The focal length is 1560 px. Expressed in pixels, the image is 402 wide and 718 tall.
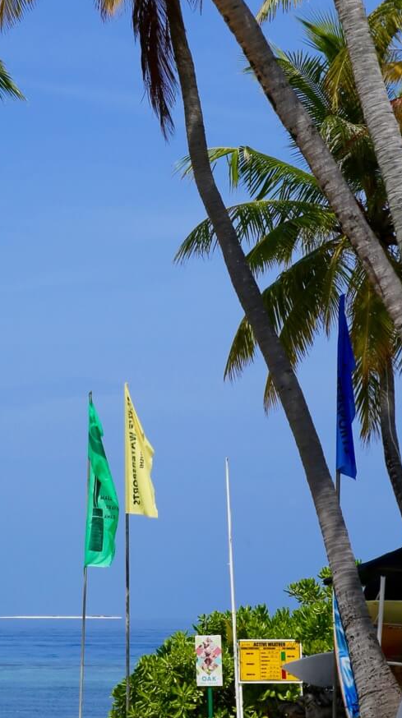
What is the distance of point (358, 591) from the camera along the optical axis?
14.9 meters

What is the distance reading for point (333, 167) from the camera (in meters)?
14.4

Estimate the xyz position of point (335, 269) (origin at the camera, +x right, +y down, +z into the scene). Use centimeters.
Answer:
(213, -142, 2466)

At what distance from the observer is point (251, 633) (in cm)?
2204

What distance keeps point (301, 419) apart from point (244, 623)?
297 inches

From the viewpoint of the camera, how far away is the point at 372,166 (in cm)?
2374

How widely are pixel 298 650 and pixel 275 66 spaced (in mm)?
8810

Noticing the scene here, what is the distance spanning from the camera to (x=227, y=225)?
15.9 m

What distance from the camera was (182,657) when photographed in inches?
856

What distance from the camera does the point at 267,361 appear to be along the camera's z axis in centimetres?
1503

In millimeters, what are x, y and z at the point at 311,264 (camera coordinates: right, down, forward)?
(1750, -1496, 24763)

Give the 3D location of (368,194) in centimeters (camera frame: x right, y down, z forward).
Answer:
(258, -253, 2384)

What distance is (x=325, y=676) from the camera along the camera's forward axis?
16.0m

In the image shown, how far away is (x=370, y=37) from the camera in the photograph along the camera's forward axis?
44.4ft
